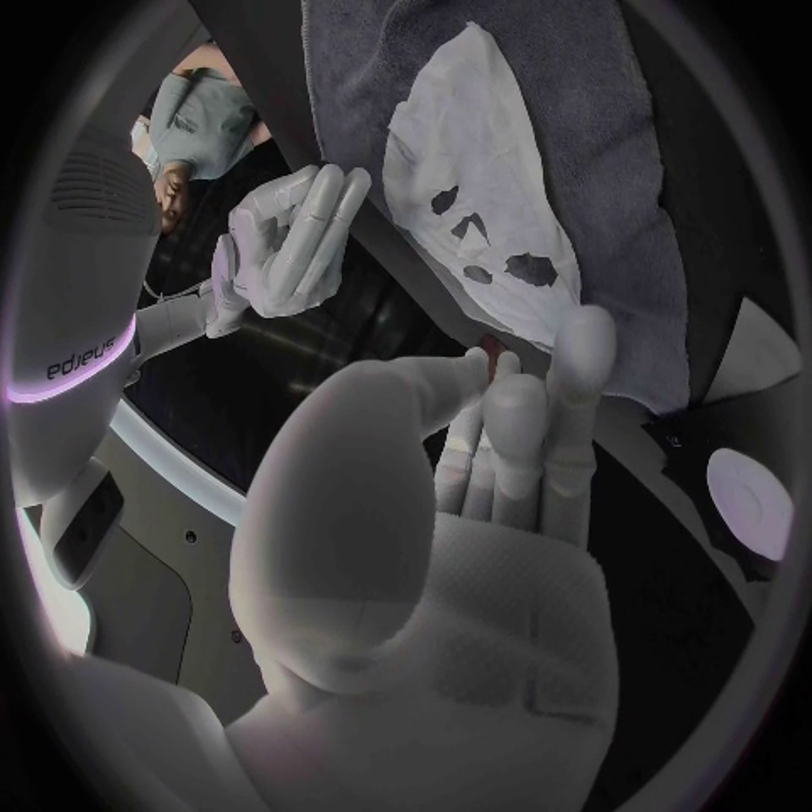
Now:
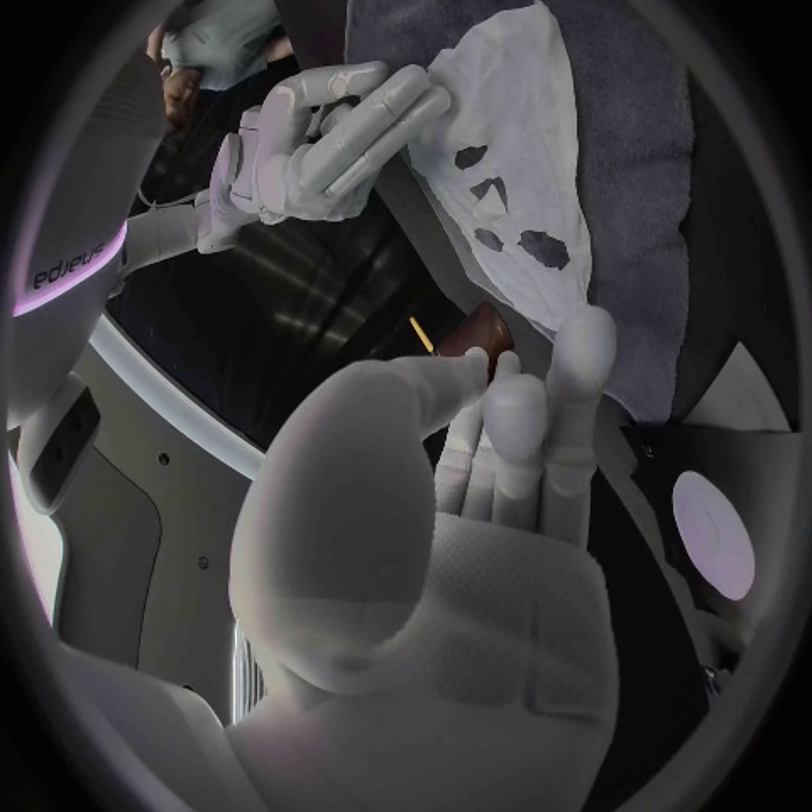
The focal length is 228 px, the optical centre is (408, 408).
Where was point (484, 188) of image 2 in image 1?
[463, 227]
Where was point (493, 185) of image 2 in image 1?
[470, 221]
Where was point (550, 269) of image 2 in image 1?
[541, 288]
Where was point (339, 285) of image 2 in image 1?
[347, 346]
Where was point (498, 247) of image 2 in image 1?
[488, 280]
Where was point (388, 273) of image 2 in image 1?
[392, 325]
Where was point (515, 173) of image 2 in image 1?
[488, 204]
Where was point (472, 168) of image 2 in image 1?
[449, 211]
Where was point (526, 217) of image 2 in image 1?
[508, 243]
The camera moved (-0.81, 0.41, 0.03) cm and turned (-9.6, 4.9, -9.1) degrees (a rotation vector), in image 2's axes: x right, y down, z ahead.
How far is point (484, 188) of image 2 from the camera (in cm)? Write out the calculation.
In image 1: (463, 227)
Lens distortion: too large to triangulate
Depth by eye ≈ 14.1 cm
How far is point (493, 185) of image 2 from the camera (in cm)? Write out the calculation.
In image 1: (470, 221)
Lens distortion: too large to triangulate
Depth by eye ≈ 12.9 cm
